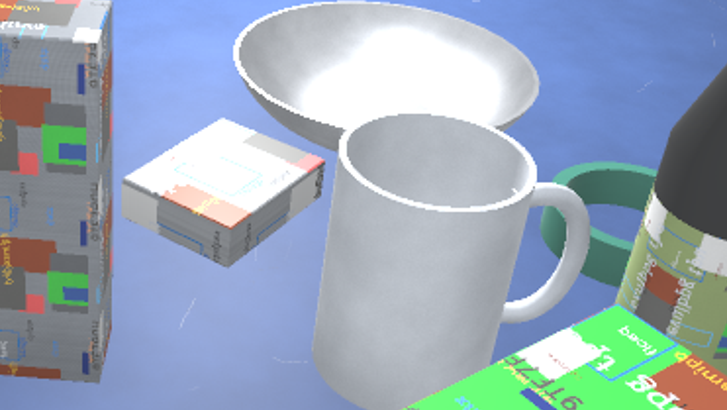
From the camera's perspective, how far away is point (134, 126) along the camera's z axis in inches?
26.42

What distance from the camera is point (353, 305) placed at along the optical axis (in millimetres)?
465

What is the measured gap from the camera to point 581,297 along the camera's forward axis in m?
0.581

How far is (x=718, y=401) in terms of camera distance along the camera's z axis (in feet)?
1.225

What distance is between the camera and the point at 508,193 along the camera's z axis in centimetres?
48.7

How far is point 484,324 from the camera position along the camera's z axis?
1.550ft

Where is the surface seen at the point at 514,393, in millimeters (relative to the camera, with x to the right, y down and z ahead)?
(48, 61, 362)

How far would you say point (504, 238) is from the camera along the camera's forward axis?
447mm

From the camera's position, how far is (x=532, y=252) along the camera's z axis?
2.002 ft

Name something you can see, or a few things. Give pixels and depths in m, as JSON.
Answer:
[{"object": "bowl", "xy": [379, 67], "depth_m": 0.759}]
